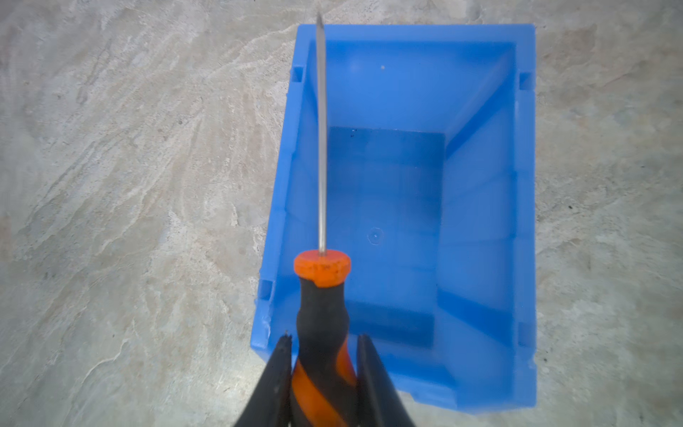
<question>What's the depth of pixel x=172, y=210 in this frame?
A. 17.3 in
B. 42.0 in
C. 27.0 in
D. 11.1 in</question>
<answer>D</answer>
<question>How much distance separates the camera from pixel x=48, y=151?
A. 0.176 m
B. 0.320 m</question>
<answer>B</answer>
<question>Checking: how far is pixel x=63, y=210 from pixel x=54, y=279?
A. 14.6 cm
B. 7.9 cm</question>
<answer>B</answer>
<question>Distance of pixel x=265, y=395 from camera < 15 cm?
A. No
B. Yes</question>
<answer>B</answer>
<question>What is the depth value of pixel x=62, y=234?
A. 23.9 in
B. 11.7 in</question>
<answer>B</answer>
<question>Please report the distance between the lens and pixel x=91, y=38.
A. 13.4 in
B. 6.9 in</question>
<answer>A</answer>
